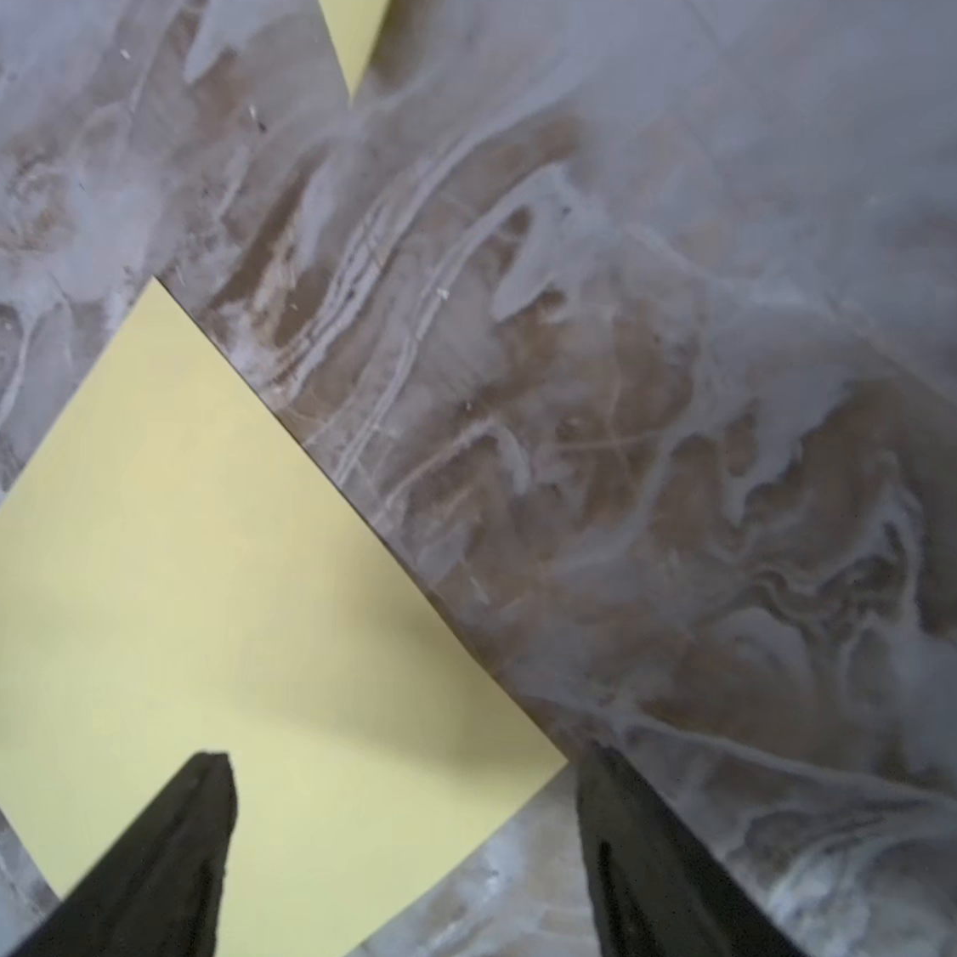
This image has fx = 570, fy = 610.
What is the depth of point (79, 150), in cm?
14.9
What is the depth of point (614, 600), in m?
0.116
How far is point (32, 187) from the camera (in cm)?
15.4
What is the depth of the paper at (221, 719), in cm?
14.4
